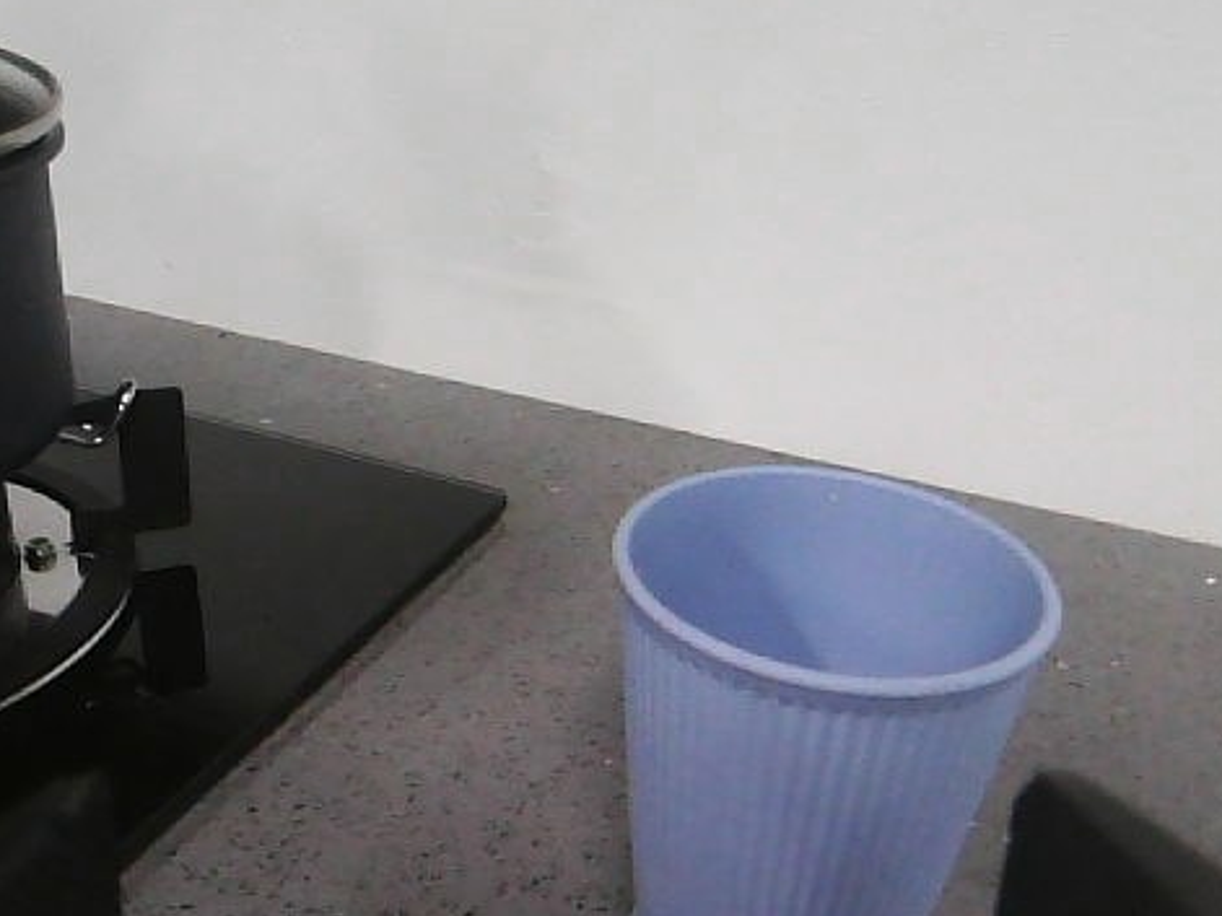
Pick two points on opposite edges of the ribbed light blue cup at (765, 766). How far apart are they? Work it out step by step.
Real size ≈ 7.1 cm
Edge pixels: (628, 775), (1001, 753)
Size in the image = √((1001 - 628)² + (775 - 753)²) = 374 px
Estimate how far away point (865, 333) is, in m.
0.517
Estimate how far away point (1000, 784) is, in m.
0.357
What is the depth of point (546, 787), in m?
0.346
